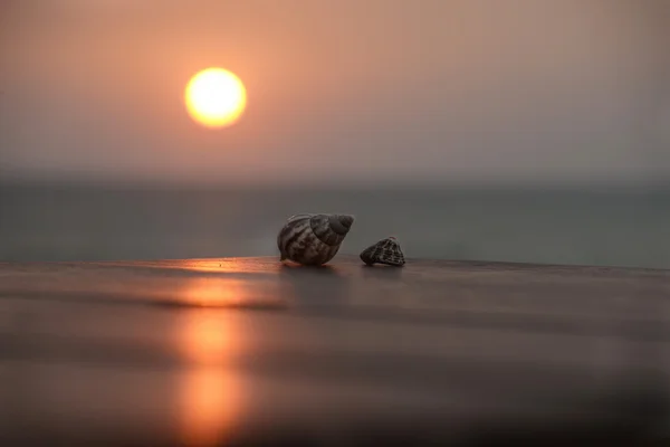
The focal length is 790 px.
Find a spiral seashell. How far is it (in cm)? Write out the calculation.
Position in the image: (313, 237)
Endpoints: (279, 248), (353, 221)
Span in pixels = sqrt((353 - 279)^2 + (248 - 221)^2) = 79 px
Physical span ≈ 2.9 cm
Depth = focal length * physical span / span in pixels = 790 * 2.9 / 79 = 29.0 cm
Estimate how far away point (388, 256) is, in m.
0.304
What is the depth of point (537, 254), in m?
0.396
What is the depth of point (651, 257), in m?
0.389
